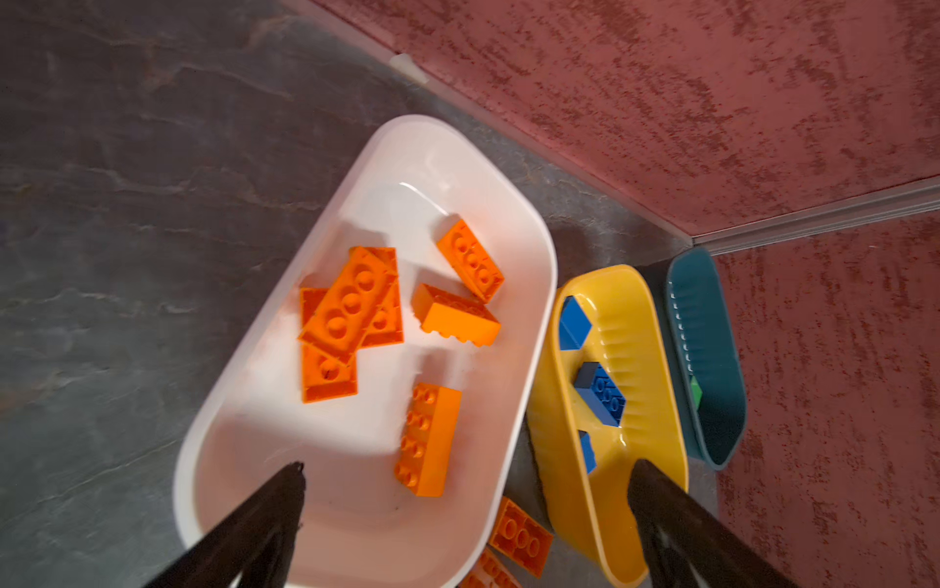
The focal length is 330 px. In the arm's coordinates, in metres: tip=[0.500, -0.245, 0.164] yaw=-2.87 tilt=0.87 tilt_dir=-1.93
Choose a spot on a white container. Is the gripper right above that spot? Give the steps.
White container: at (377, 535)
Where the gripper would land: (329, 417)
Error right in the picture ~ 0.030 m
Error up in the picture ~ -0.068 m
Picture right, in the arm's axes = (cos(yaw), sin(yaw)) = (cos(-2.87), sin(-2.87)) = (-0.963, -0.268)
Picture up, in the arm's axes = (-sin(yaw), cos(yaw)) = (0.268, -0.963)
Move = error right * picture right + error up * picture up = 0.030 * (-0.963, -0.268) + (-0.068) * (0.268, -0.963) = (-0.047, 0.057) m
New position = tip + move = (0.500, -0.245) + (-0.047, 0.057) = (0.453, -0.188) m
Distance to move = sqrt((-0.047)**2 + 0.057**2) = 0.074 m
Lined up (within 0.02 m)? 0.074 >= 0.02, so no
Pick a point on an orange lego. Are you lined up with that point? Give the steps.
Orange lego: at (435, 401)
Where the gripper would land: (329, 417)
Error right in the picture ~ 0.060 m
Error up in the picture ~ 0.008 m
Picture right, in the arm's axes = (cos(yaw), sin(yaw)) = (cos(-2.87), sin(-2.87)) = (-0.963, -0.268)
Picture up, in the arm's axes = (-sin(yaw), cos(yaw)) = (0.268, -0.963)
Move = error right * picture right + error up * picture up = 0.060 * (-0.963, -0.268) + 0.008 * (0.268, -0.963) = (-0.056, -0.024) m
New position = tip + move = (0.500, -0.245) + (-0.056, -0.024) = (0.444, -0.269) m
Distance to move = sqrt((-0.056)**2 + (-0.024)**2) = 0.061 m
Lined up (within 0.02 m)? 0.061 >= 0.02, so no
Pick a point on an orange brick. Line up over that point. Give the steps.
Orange brick: at (465, 254)
Where the gripper would land: (329, 417)
Error right in the picture ~ 0.098 m
Error up in the picture ~ 0.116 m
Picture right, in the arm's axes = (cos(yaw), sin(yaw)) = (cos(-2.87), sin(-2.87)) = (-0.963, -0.268)
Picture up, in the arm's axes = (-sin(yaw), cos(yaw)) = (0.268, -0.963)
Move = error right * picture right + error up * picture up = 0.098 * (-0.963, -0.268) + 0.116 * (0.268, -0.963) = (-0.063, -0.138) m
New position = tip + move = (0.500, -0.245) + (-0.063, -0.138) = (0.437, -0.383) m
Distance to move = sqrt((-0.063)**2 + (-0.138)**2) = 0.152 m
Lined up to begin with (within 0.02 m)? 0.152 >= 0.02, so no
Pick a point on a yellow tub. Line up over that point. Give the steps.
Yellow tub: at (589, 511)
Where the gripper would land: (329, 417)
Error right in the picture ~ 0.177 m
Error up in the picture ~ -0.072 m
Picture right, in the arm's axes = (cos(yaw), sin(yaw)) = (cos(-2.87), sin(-2.87)) = (-0.963, -0.268)
Picture up, in the arm's axes = (-sin(yaw), cos(yaw)) = (0.268, -0.963)
Move = error right * picture right + error up * picture up = 0.177 * (-0.963, -0.268) + (-0.072) * (0.268, -0.963) = (-0.190, 0.022) m
New position = tip + move = (0.500, -0.245) + (-0.190, 0.022) = (0.310, -0.223) m
Distance to move = sqrt((-0.190)**2 + 0.022**2) = 0.191 m
Lined up to begin with (within 0.02 m)? 0.191 >= 0.02, so no
